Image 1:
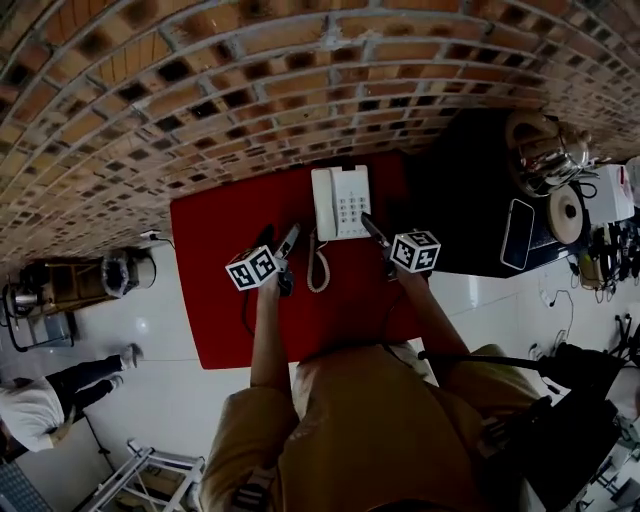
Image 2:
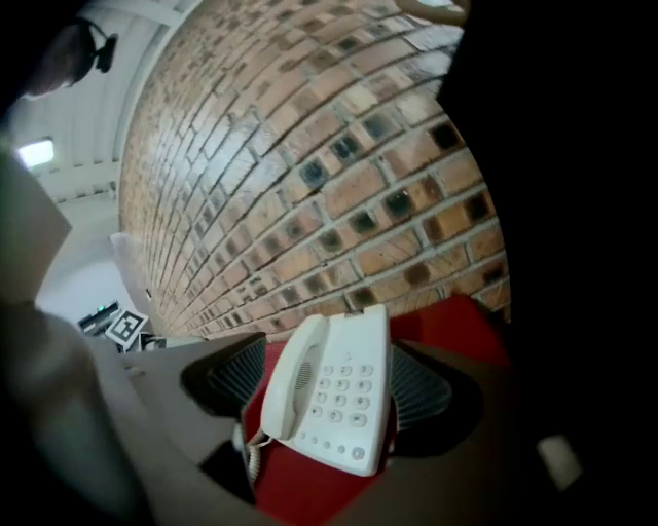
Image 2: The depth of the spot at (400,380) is 7.0 cm.
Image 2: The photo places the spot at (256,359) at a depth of 7.2 cm.
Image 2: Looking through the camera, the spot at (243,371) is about 5.9 cm away.
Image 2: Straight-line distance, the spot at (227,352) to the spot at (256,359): 2.4 cm.
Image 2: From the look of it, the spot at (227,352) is 5.3 cm from the camera.
